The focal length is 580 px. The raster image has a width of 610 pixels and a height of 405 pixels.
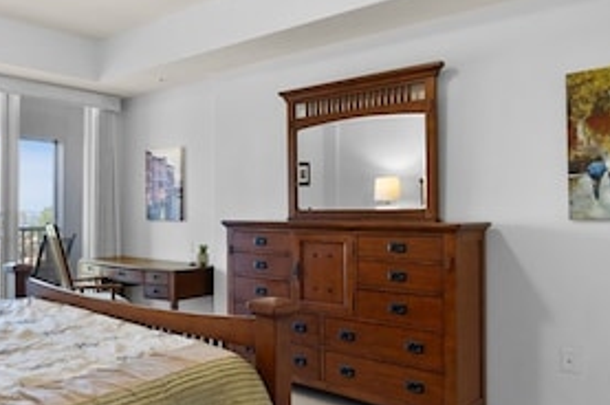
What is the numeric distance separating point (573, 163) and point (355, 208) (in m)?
1.23

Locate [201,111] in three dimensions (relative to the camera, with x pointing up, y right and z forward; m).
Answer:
(0.78, -0.92, 4.91)

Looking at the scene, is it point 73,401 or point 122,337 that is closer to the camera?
point 73,401

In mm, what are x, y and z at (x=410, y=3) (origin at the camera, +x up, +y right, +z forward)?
(1052, 514, 3290)

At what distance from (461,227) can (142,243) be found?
3.13m

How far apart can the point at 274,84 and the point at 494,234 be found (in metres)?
1.90

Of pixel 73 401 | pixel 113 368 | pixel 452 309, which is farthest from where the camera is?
pixel 452 309

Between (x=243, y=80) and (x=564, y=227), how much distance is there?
246 cm

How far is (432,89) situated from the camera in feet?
12.0

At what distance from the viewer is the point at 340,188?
4036 mm

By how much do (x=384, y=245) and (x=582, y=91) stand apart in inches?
48.4

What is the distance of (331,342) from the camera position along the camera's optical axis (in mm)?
3585

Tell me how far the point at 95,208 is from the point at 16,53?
166cm

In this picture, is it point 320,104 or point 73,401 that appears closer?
point 73,401

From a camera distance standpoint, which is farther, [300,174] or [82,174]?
[82,174]

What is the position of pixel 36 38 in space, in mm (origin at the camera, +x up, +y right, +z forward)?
(1260, -2069, 4147)

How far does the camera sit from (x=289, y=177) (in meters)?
4.24

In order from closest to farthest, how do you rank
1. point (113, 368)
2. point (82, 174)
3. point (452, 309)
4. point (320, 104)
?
point (113, 368) → point (452, 309) → point (320, 104) → point (82, 174)

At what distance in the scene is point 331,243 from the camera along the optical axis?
362cm

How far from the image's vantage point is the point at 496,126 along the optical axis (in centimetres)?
354

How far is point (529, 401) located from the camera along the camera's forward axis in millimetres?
3400

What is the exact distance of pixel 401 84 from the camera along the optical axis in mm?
3789

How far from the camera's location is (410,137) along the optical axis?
3.78 metres
